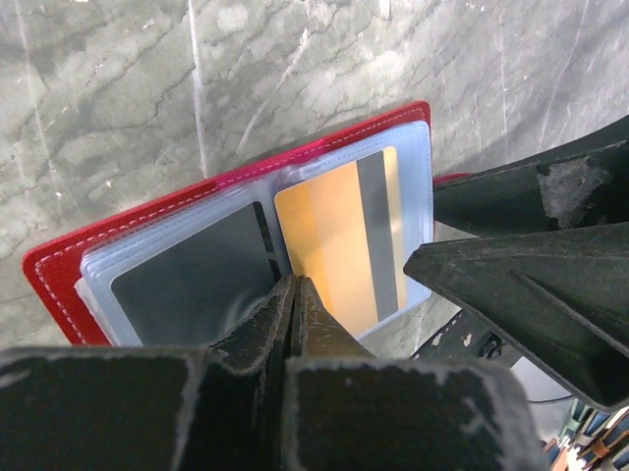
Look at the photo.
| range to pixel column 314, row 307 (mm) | 107 |
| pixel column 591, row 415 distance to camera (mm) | 559 |
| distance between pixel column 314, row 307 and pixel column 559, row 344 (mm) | 90 |
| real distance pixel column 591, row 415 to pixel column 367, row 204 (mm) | 623 |
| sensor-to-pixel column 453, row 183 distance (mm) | 170 |
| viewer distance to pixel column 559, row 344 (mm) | 131 |
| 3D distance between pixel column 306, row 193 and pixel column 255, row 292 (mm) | 40 |
